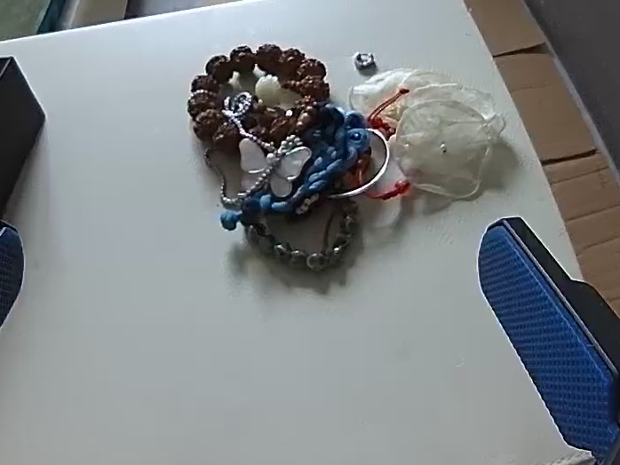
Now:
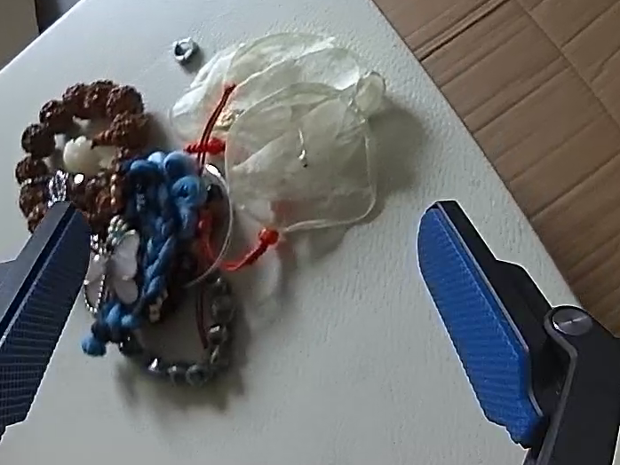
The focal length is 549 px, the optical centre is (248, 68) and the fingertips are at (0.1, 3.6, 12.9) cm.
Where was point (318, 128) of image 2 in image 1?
[456, 134]
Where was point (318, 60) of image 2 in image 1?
[472, 95]
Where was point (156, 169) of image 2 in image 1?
[341, 116]
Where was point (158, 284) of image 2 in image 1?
[319, 186]
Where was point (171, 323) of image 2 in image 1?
[301, 222]
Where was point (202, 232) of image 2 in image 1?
[358, 167]
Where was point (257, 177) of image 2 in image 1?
[410, 147]
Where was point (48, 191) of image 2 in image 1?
[222, 103]
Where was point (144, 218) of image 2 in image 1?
[318, 143]
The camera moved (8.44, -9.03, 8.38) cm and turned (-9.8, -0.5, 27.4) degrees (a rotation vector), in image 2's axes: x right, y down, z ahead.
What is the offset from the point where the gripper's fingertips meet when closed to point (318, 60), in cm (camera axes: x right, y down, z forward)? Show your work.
Same point in image 1: (472, 95)
Lens distortion: noticeable, but triangulation still works here
With the camera's turn undone = (472, 95) rotated by (9.8, 0.5, -27.4) degrees = (447, -106)
Parallax in y = -106 - 60 = -166 px
Pixels from centre = -106 - 68 = -174 px
Depth = (focal length × move down - pixels from centre × move ahead) / parallax = (549 × (-9.03) - (-174) × 8.38) / (-166) = (-4957.47 - (-1458.12)) / (-166) = -3499.35 / (-166) = 21.1 cm
Right of the camera = (x - centre x) × depth / focal length = (318 - 248) × 21.1 / 549 = 2.7 cm
Down from the camera = (y - centre y) × depth / focal length = (60 - 68) × 21.1 / 549 = -0.3 cm
Offset = (right, down, depth) - fingertips = (2.7, -0.3, 21.1) - (0.1, 3.6, 12.9) = (2.6, -3.9, 8.2) cm
Between the fingers? no
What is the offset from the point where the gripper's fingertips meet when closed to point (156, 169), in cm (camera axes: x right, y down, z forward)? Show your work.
Same point in image 1: (341, 116)
Lens distortion: small
With the camera's turn undone = (341, 116) rotated by (9.8, 0.5, -27.4) degrees = (336, -24)
Parallax in y = -24 - 169 = -193 px
Pixels from centre = -24 - 68 = -92 px
Depth = (focal length × move down - pixels from centre × move ahead) / parallax = (549 × (-9.03) - (-92) × 8.38) / (-193) = (-4957.47 - (-770.96)) / (-193) = -4186.51 / (-193) = 21.7 cm
Right of the camera = (x - centre x) × depth / focal length = (156 - 248) × 21.7 / 549 = -3.6 cm
Down from the camera = (y - centre y) × depth / focal length = (169 - 68) × 21.7 / 549 = 4.0 cm
Offset = (right, down, depth) - fingertips = (-3.6, 4.0, 21.7) - (0.1, 3.6, 12.9) = (-3.7, 0.4, 8.8) cm
Between the fingers? no
